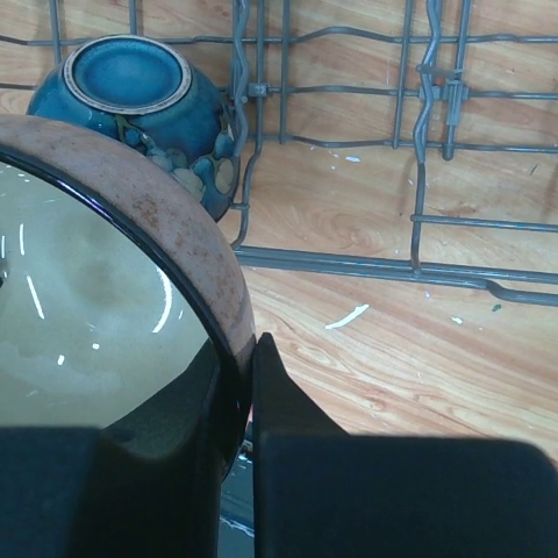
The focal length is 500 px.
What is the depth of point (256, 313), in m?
0.362
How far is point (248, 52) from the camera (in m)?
0.311
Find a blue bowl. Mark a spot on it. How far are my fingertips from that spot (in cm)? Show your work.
Where the fingertips would meet: at (242, 341), depth ≈ 14.9 cm
Blue bowl: at (124, 90), depth ≈ 23.8 cm
Ahead = object depth - fingertip depth = 23.8 - 14.9 = 8.9 cm
Right of the fingertips ≈ -6.0 cm
Down from the fingertips ≈ -10.8 cm
Straight-line distance = sqrt(ahead^2 + right^2 + down^2) = sqrt(8.9^2 + (-6.0)^2 + (-10.8)^2) = 15.2 cm
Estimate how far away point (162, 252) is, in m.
0.102
